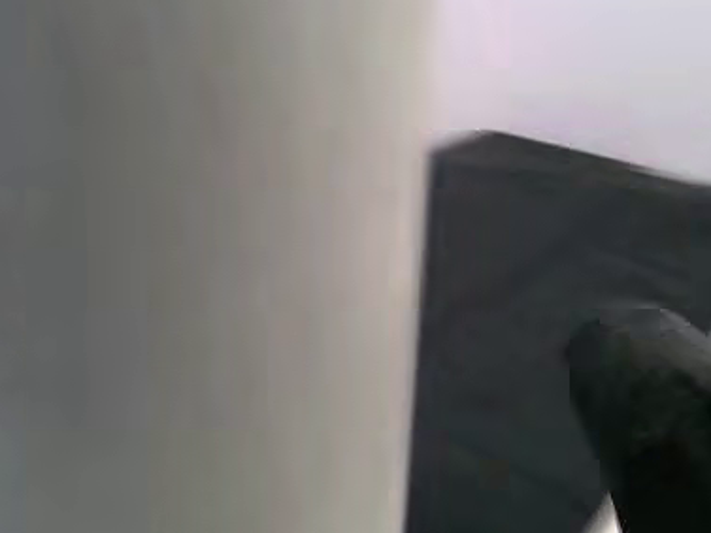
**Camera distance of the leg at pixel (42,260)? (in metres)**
0.049m

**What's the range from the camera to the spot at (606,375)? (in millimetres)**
89mm

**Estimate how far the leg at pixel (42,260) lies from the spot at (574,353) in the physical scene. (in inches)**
2.7in

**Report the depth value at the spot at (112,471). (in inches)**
2.3in

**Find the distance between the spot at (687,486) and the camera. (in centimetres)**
7.1cm

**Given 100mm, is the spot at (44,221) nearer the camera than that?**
yes

